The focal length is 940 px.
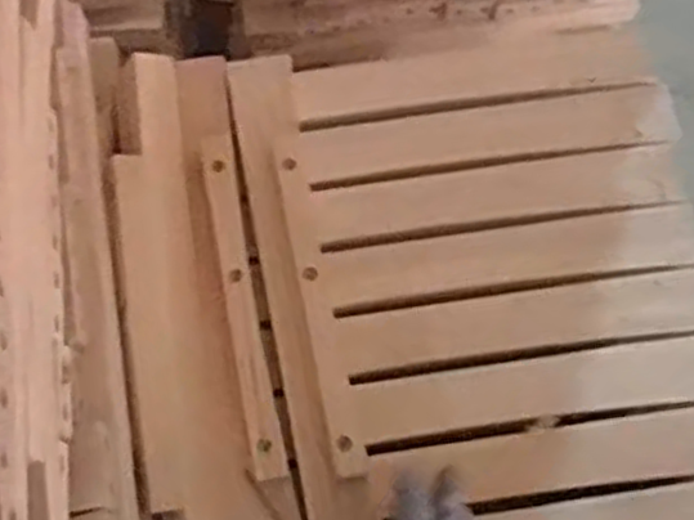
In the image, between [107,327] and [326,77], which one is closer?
[107,327]

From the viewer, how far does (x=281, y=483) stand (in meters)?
0.578

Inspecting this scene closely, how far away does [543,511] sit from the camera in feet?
1.986

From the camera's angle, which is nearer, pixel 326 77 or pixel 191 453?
pixel 191 453

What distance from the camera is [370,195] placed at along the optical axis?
2.164 feet

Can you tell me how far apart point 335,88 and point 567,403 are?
0.911 ft

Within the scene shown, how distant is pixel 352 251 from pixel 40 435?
27.2 centimetres

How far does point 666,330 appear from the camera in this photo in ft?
2.153

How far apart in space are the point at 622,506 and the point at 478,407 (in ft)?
0.358

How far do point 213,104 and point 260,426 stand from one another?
0.226 m

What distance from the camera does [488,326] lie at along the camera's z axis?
64.5 cm

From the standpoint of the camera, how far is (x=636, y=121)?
69.8cm

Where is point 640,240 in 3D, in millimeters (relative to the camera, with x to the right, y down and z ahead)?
(205, -14, 665)

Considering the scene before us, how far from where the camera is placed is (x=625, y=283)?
25.85 inches

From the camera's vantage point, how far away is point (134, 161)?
615mm

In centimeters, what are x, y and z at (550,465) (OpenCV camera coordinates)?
(13.7, 13.8, 63.9)

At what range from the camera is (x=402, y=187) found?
2.191ft

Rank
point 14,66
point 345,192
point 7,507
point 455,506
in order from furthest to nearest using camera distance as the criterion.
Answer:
point 345,192 → point 455,506 → point 14,66 → point 7,507

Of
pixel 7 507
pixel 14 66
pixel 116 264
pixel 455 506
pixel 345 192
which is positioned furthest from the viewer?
pixel 345 192

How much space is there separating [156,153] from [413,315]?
0.205 m

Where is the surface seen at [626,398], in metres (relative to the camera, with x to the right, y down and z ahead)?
(0.188, 0.093, 0.643)

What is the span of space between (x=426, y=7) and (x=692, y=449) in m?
0.472

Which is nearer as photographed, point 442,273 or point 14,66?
point 14,66
